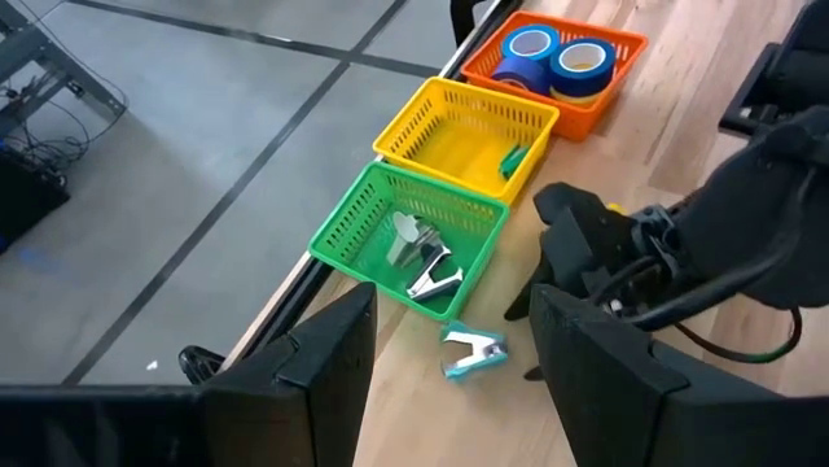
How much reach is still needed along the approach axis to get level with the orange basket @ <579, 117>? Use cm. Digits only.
31.7
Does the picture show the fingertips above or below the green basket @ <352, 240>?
below
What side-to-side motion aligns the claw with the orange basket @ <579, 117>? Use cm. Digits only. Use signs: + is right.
14.3
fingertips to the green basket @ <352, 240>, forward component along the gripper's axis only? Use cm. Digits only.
30.2
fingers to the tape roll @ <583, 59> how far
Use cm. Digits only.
40.3
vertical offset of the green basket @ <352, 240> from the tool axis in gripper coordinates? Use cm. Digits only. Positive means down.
9.3
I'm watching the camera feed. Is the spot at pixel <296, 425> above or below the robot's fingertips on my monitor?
below
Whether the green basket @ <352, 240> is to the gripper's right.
no
